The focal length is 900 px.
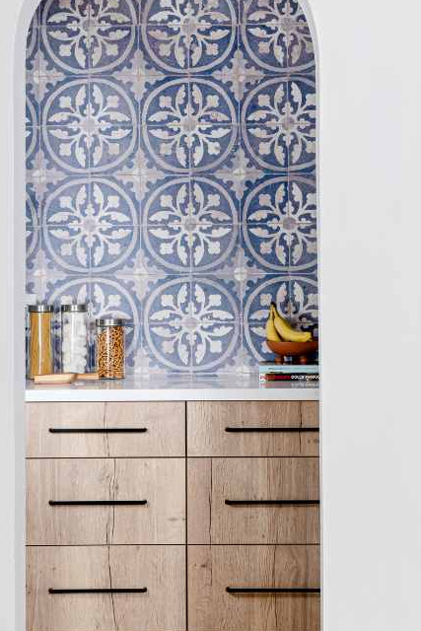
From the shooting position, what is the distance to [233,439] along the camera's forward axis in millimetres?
2911

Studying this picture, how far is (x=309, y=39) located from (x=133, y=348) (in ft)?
4.60

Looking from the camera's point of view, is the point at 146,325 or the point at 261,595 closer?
the point at 261,595

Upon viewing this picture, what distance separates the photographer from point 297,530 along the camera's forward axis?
114 inches

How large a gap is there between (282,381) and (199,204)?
81cm

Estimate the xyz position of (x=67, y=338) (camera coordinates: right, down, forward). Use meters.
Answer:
(-0.55, 0.09, 3.47)

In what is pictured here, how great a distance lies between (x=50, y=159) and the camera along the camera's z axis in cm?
359

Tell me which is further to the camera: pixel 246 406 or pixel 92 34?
pixel 92 34

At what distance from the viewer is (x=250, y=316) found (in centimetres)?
356

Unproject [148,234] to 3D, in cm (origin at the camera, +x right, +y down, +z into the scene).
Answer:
(-24, -32, 357)

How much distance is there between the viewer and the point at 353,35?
6.89ft

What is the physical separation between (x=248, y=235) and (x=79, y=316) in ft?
2.42

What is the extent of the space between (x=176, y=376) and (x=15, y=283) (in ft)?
4.84

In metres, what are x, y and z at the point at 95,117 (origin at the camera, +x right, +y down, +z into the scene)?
(-0.45, -0.78, 3.59)

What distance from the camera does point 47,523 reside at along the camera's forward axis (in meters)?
2.92

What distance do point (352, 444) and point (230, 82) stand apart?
196 centimetres

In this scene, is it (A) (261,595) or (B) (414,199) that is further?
(A) (261,595)

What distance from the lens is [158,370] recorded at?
356 cm

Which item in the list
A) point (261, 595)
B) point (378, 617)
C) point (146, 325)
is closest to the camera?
point (378, 617)

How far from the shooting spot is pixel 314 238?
356 centimetres

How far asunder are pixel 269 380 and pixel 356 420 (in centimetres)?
119

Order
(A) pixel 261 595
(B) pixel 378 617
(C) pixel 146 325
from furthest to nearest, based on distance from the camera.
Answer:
(C) pixel 146 325 → (A) pixel 261 595 → (B) pixel 378 617

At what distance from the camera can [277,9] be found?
359cm
